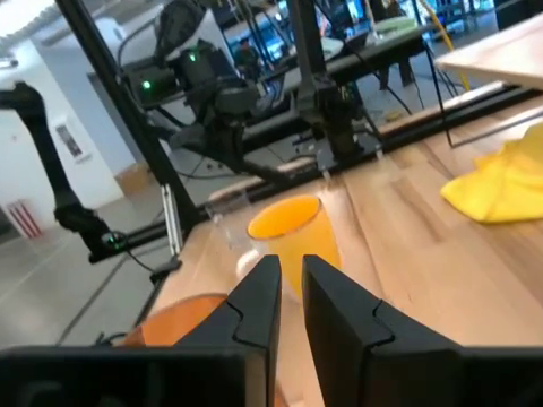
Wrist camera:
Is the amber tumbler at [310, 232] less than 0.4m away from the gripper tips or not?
Yes

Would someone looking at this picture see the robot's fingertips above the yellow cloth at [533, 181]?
No.

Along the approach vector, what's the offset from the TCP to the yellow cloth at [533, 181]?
Roughly 296mm.

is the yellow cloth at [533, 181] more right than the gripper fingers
Yes

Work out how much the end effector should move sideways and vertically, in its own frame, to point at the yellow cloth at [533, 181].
Right by 293mm, down by 62mm.

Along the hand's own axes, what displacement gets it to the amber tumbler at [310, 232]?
Right by 38mm, down by 97mm, forward by 235mm.

